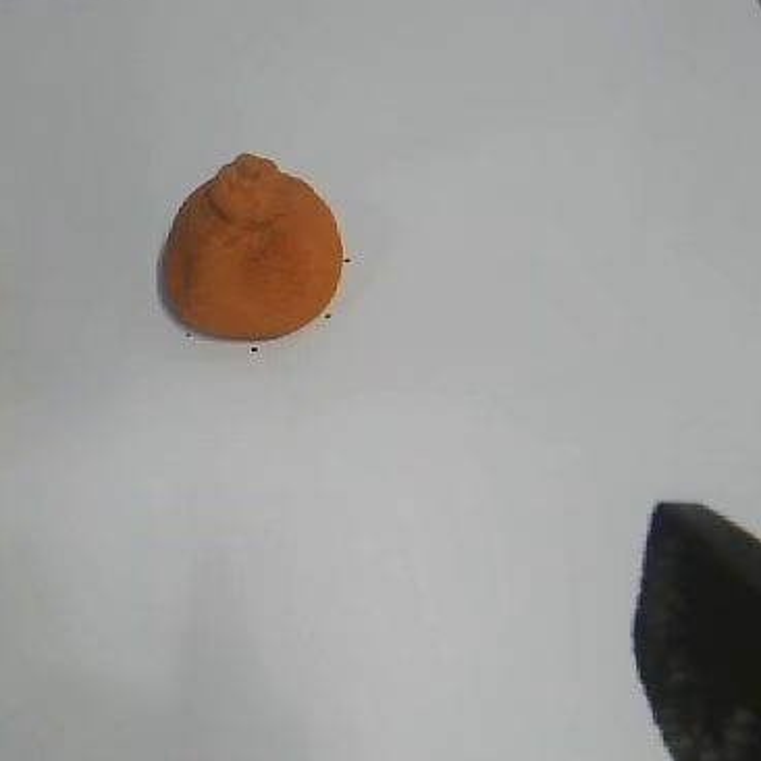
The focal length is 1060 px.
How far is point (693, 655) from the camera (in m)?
0.109
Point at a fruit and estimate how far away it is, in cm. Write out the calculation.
Location: (254, 254)
Edge pixels: (218, 337), (292, 175)
Size in pixels = √((292 − 218)² + (337 − 175)²) = 178 px
True size ≈ 8.1 cm
Depth = focal length × true size / size in pixels = 1060 × 8.1 / 178 = 48.2 cm
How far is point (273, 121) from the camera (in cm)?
59.0
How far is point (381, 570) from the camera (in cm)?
39.1
